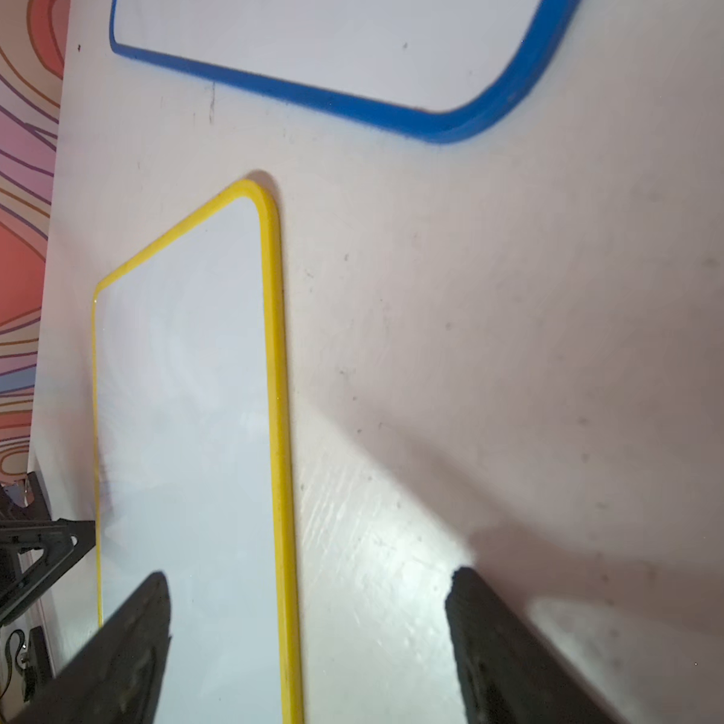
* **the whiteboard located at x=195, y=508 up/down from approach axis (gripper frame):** Down 5.6 centimetres.
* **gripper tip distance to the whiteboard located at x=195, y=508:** 11.4 centimetres.
